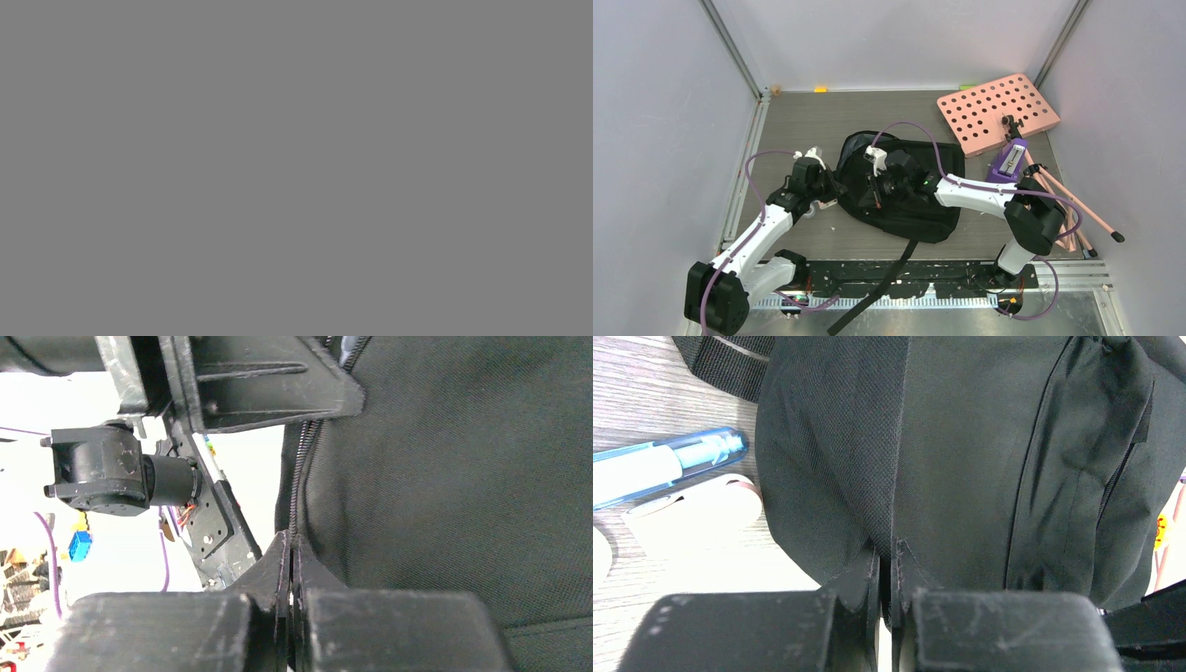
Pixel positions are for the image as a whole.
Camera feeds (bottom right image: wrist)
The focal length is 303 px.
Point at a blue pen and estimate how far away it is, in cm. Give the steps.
Pixel: (669, 462)
Edges: (661, 441), (672, 485)
Size in pixels = √((672 - 661)² + (485 - 441)²) = 45 px
Real size ≈ 2.4 cm
Depth = focal length · real size / size in pixels = 303 · 2.4 / 45 = 16.2 cm
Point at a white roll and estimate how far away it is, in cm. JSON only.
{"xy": [697, 515], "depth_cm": 16.0}
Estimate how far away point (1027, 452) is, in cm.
23.9
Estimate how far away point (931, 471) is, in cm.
21.4
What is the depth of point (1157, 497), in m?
0.242
